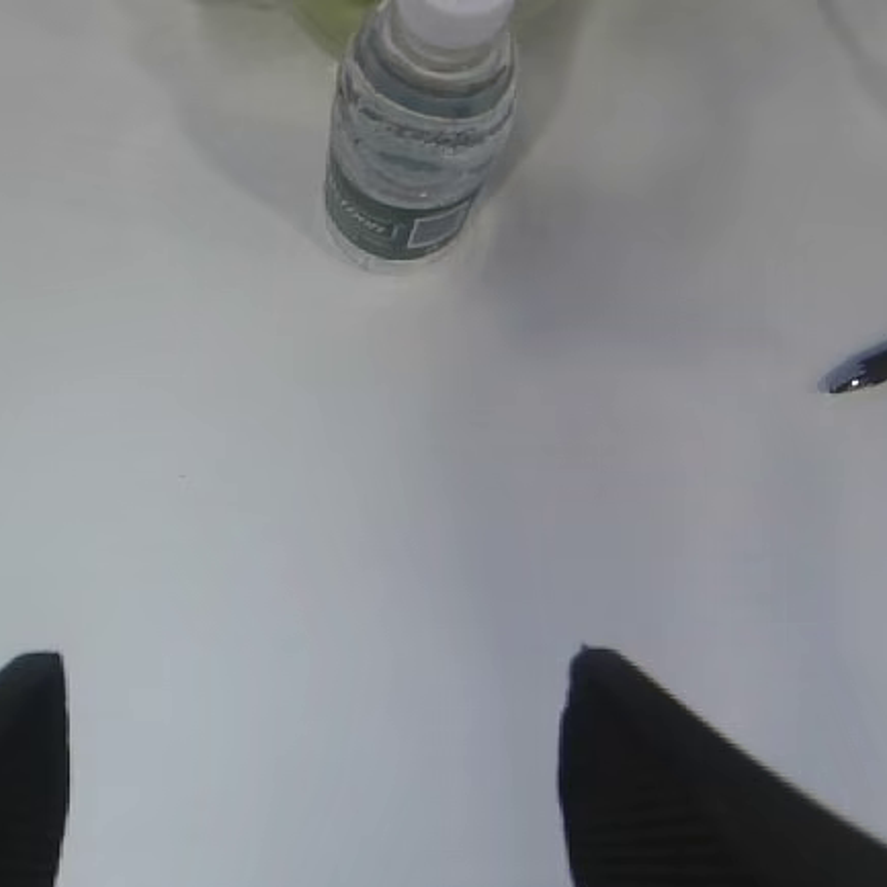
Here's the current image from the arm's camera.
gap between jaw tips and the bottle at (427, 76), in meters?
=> approx. 0.222 m
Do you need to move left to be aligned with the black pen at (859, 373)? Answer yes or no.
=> no
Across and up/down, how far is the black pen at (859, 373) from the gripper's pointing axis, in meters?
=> right: 0.227 m / down: 0.044 m
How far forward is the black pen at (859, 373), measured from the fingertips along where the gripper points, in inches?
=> approx. 11.9 in
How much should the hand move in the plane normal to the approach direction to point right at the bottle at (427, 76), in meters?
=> right: 0.034 m / up: 0.071 m
